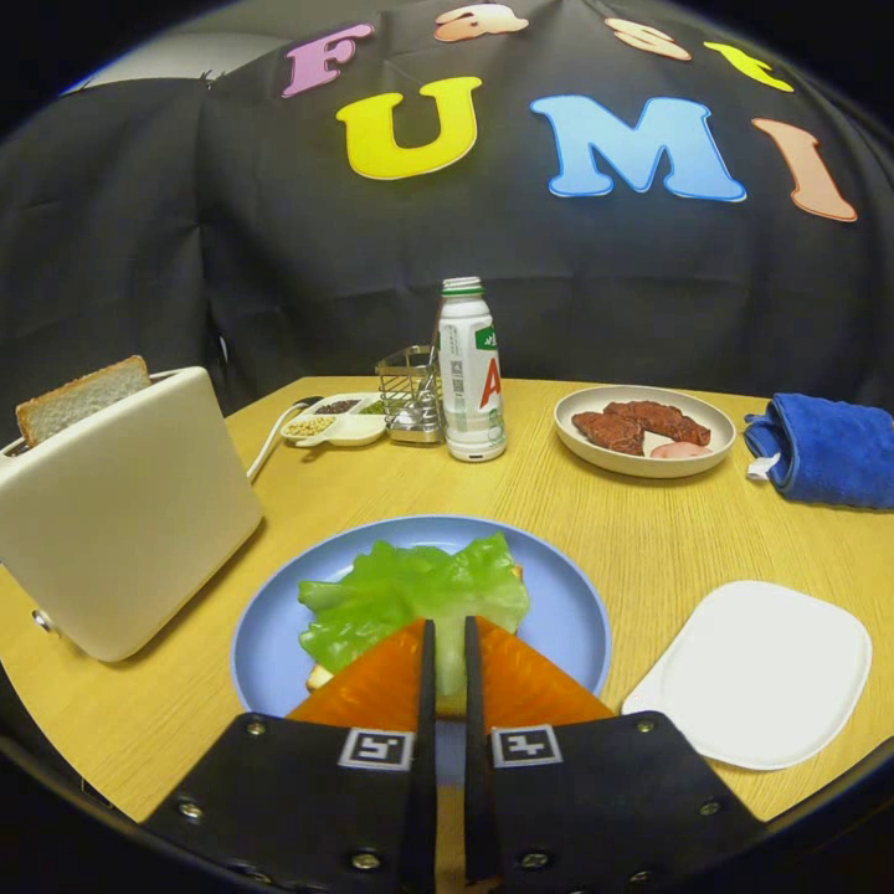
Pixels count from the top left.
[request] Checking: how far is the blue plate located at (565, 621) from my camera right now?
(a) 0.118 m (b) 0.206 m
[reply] (b)
